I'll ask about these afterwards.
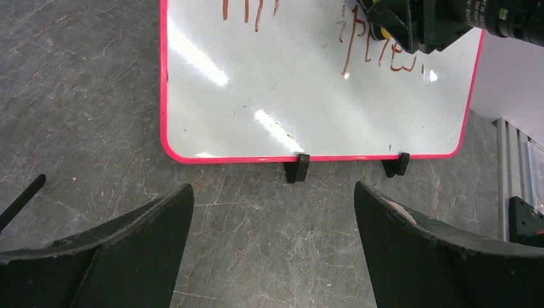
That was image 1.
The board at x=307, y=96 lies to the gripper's right.
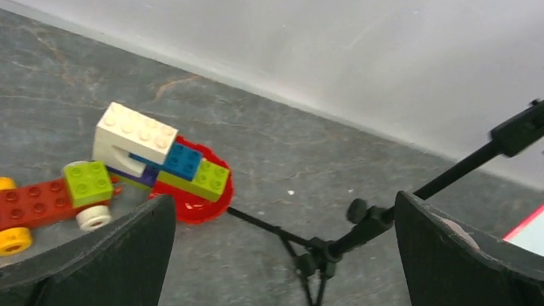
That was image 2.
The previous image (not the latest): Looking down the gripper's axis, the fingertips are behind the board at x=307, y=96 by 15 centimetres.
